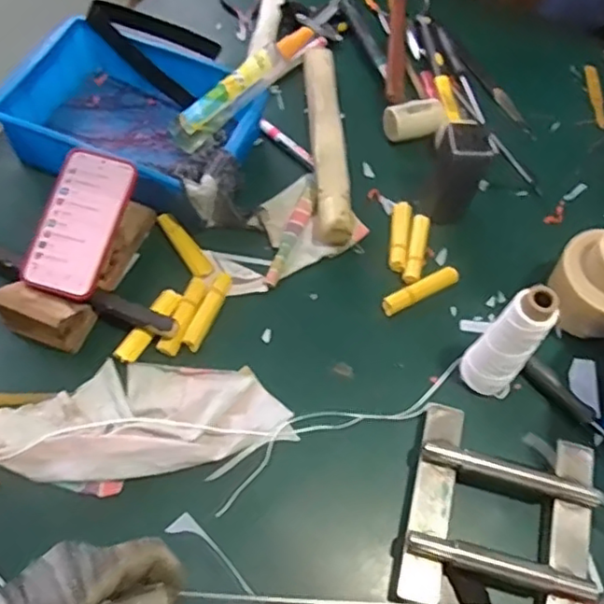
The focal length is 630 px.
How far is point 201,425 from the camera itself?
0.643 metres

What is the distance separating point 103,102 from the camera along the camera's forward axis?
0.851 meters

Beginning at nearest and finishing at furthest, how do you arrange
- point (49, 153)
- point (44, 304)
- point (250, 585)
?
point (250, 585), point (44, 304), point (49, 153)

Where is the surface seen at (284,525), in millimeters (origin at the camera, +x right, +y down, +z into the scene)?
(-18, 222, 620)

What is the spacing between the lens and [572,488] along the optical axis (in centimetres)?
61.5

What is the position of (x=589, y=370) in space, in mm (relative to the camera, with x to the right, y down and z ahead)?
(330, 78, 719)

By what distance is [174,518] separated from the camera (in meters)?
0.613

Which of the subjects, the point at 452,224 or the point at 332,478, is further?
the point at 452,224

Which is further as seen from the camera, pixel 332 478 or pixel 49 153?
pixel 49 153

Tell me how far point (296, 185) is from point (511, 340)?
1.152ft

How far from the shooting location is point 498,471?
2.033ft

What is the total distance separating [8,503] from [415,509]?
1.289ft

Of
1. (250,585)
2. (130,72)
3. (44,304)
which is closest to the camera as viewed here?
(250,585)

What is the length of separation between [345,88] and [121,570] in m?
0.768

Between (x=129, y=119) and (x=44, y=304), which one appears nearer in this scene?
(x=44, y=304)

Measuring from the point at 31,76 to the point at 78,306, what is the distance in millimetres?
314

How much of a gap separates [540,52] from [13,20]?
121.4 centimetres

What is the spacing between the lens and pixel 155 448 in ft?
2.051

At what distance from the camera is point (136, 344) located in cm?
68.0

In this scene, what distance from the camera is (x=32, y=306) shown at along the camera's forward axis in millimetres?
647

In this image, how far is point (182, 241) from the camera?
74.9cm

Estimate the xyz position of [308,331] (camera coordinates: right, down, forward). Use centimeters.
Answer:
(0.8, 3.5, 72.4)

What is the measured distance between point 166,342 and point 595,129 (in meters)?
0.641
